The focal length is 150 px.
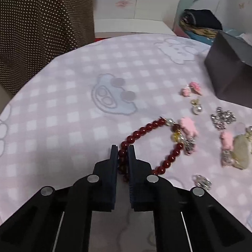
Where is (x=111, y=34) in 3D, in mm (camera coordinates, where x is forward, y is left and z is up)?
(872, 97, 617)

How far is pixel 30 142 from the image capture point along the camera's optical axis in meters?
0.13

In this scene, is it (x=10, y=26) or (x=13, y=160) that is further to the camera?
(x=10, y=26)

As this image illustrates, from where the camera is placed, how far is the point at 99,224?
100 millimetres

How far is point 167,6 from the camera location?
0.93 m

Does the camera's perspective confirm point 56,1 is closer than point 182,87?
No

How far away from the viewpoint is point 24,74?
1.751 ft

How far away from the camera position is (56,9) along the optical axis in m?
0.33

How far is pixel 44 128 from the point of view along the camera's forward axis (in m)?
0.14

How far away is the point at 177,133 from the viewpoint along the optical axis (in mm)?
145

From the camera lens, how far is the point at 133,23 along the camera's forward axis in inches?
38.31

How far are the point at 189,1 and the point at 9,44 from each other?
1.35 meters

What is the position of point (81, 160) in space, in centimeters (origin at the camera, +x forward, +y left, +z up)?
(12.6, 3.9, -3.1)

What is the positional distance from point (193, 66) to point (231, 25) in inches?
64.07

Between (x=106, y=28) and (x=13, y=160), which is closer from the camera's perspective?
(x=13, y=160)

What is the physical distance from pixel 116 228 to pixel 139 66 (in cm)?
19.3

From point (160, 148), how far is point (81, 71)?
139 mm
